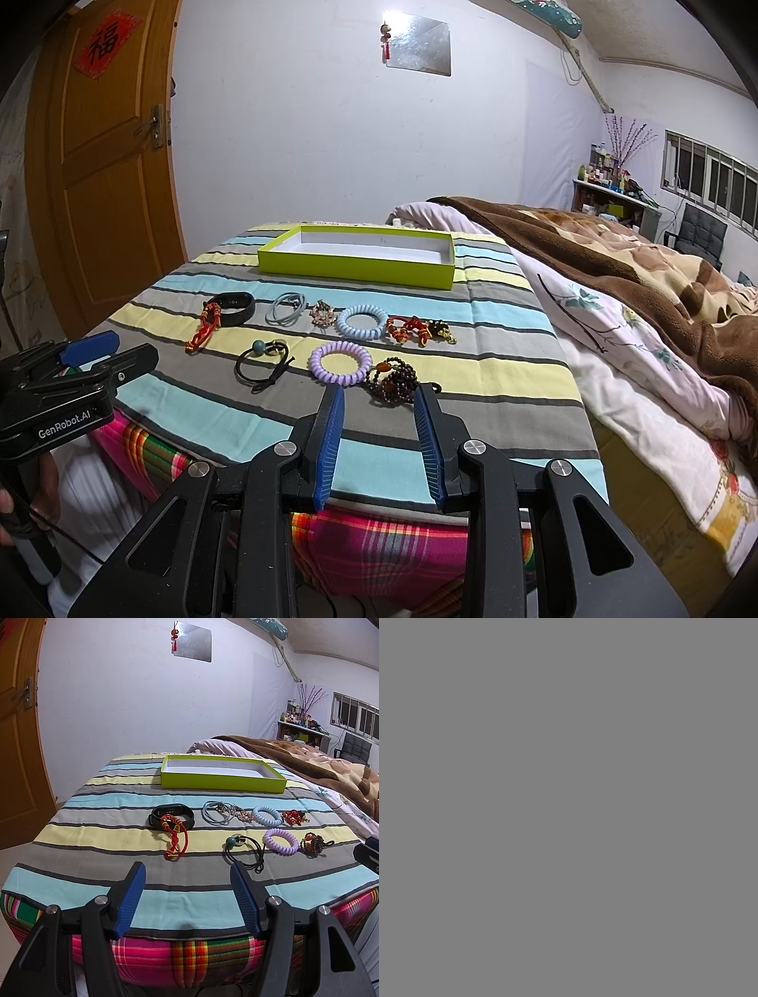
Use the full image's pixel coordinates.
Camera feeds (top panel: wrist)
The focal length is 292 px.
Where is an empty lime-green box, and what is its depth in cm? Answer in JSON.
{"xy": [355, 264], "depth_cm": 36.5}
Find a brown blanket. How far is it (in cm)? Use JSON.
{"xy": [616, 257], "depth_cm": 58.5}
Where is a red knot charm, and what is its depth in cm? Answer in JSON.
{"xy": [409, 328], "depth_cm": 28.0}
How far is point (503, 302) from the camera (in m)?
0.328
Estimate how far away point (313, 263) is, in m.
0.378
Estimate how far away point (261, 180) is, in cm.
122.3
